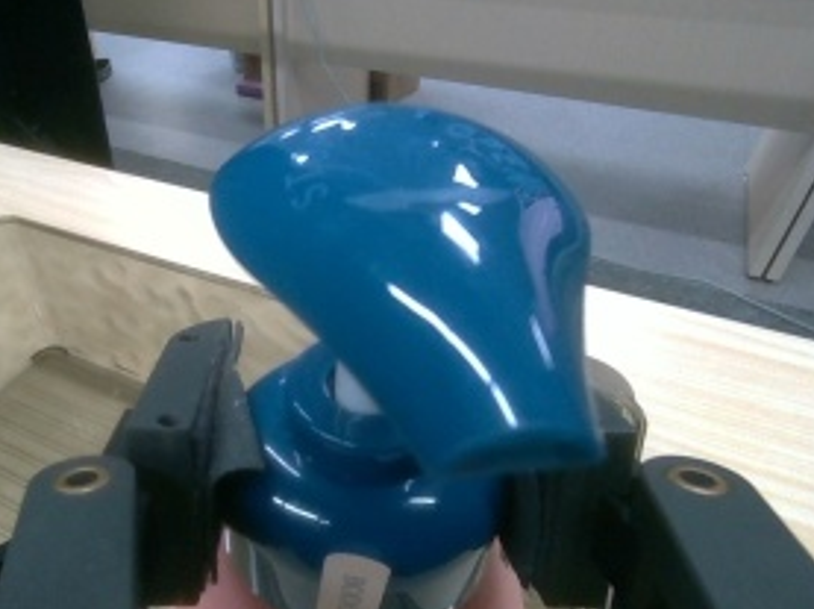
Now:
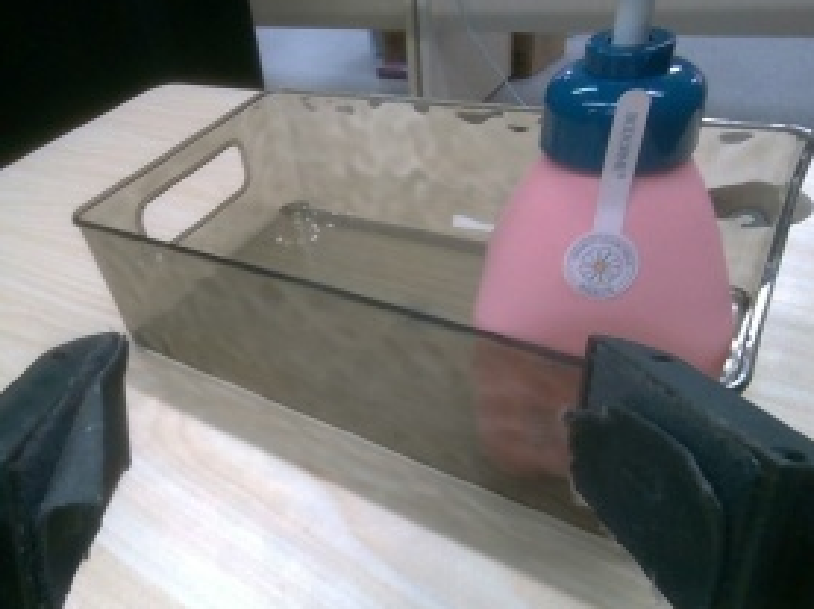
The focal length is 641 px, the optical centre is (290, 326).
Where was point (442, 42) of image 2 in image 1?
[298, 70]
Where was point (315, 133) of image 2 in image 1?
[65, 278]
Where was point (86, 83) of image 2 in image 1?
out of view
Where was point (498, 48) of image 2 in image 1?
[352, 82]
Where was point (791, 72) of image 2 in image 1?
[612, 127]
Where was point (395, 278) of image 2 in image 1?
hidden
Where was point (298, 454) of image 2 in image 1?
out of view
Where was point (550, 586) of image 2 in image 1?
out of view
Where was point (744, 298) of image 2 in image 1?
hidden
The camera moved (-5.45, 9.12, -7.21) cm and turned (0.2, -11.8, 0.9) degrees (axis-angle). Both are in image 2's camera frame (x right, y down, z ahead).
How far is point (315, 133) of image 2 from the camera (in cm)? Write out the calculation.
In image 1: (65, 278)
Lens distortion: small
With the camera's turn undone = (65, 278) rotated by (-0.2, 11.8, -0.9) degrees = (205, 285)
Disparity in y = 285 - 133 = 152 px
Pixels from centre = 285 - 326 = -41 px
Depth = (focal length × move down - pixels from centre × move ahead) / disparity = (641 × 9.12 - (-41) × (-7.21)) / 152 = (5845.92 - 295.61) / 152 = 5550.31 / 152 = 36.5 cm
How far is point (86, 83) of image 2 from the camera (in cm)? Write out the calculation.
In image 1: out of view, so can't triangulate
Depth by eye ≈ 127.6 cm
